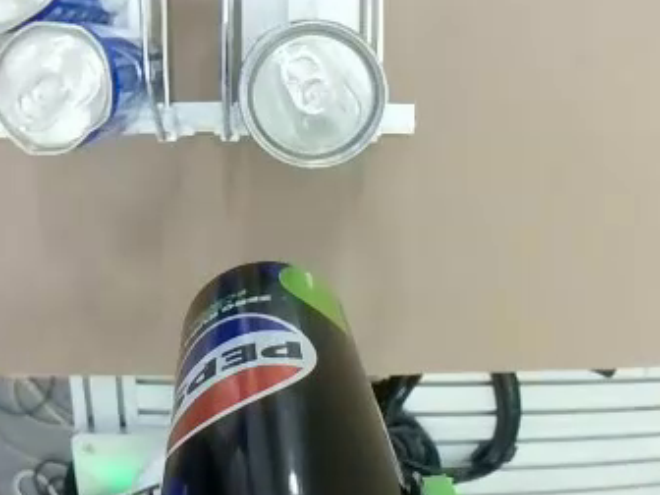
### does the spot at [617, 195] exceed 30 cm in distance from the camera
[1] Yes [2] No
1

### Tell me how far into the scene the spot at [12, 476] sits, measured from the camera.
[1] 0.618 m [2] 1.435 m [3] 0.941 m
2

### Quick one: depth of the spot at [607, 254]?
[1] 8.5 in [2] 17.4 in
2

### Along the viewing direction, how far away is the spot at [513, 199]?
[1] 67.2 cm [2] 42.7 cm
2

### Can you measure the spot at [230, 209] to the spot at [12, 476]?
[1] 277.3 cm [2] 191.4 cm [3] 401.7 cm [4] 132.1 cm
4

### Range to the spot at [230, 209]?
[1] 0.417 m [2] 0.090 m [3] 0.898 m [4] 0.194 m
1

